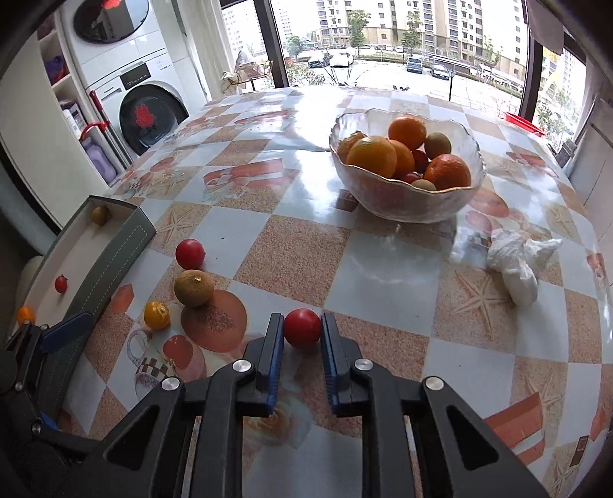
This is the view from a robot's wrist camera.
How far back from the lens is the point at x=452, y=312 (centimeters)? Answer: Close to 11.7 cm.
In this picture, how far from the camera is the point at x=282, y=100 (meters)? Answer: 0.367 m from the camera.
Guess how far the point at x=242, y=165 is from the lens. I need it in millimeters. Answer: I'd estimate 241 mm.
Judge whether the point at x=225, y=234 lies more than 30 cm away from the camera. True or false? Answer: False
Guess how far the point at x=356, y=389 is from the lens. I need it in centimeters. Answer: The point at x=356, y=389 sits about 6.9 cm away.
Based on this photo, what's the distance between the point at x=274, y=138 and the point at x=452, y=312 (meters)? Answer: About 0.271 m apart.
